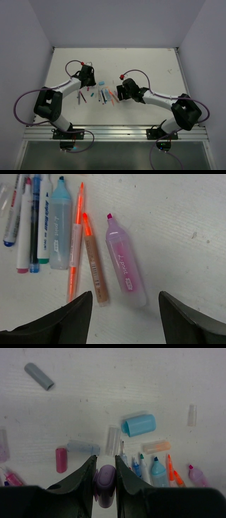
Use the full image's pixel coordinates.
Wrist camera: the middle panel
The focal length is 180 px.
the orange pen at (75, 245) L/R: left
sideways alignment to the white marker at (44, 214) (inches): left by 4
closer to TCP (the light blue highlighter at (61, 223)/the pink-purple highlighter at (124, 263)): pink-purple highlighter
